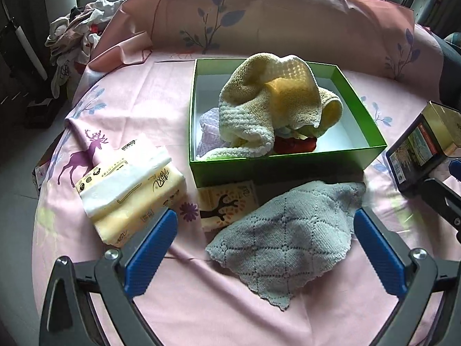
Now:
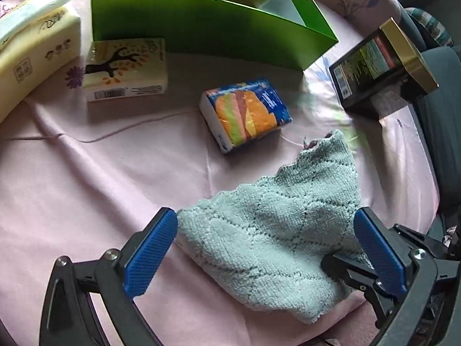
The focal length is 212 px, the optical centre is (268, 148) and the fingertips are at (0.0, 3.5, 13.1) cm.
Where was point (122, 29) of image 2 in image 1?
[218, 178]
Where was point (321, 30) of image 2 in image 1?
[374, 143]
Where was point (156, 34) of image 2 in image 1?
[245, 178]
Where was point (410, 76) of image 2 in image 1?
[450, 157]
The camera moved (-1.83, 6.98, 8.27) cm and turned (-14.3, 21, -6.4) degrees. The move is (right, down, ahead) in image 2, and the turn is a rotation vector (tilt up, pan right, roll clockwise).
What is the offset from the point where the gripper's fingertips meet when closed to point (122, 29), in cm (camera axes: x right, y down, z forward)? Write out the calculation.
In image 1: (218, 178)
Lens distortion: too large to triangulate
Estimated depth: about 12.7 cm
Right of the camera: about -12.5 cm
Down from the camera: about -10.2 cm
From the fingertips = (right, down, depth) - fingertips = (-12.5, -10.2, 12.7) - (0.0, 3.5, 13.1) = (-12.5, -13.7, -0.4) cm
Would the fingertips close on that exact spot? no
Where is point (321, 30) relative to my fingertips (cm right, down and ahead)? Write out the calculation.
In image 1: (374, 143)
Lens distortion: too large to triangulate
Estimated depth: about 24.8 cm
Right of the camera: about 7.2 cm
Down from the camera: about -16.0 cm
From the fingertips = (right, down, depth) - fingertips = (7.2, -16.0, 24.8) - (0.0, 3.5, 13.1) = (7.2, -19.5, 11.7) cm
Would the fingertips close on that exact spot? no
